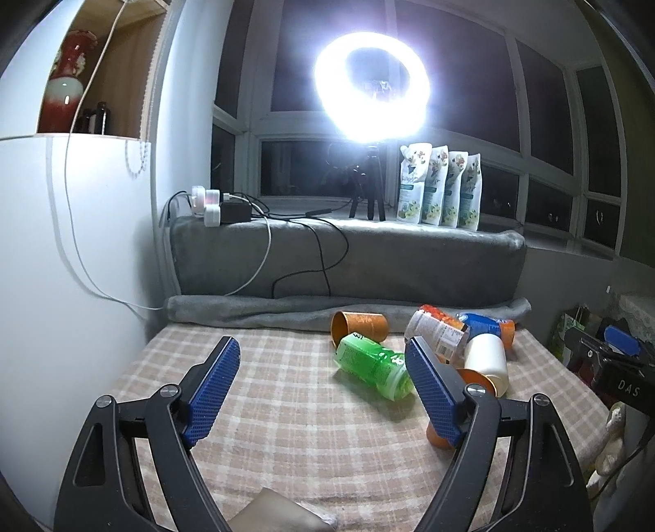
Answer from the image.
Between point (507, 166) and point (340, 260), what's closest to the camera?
point (340, 260)
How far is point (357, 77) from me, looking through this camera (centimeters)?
46.8 centimeters
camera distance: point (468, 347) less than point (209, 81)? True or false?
true
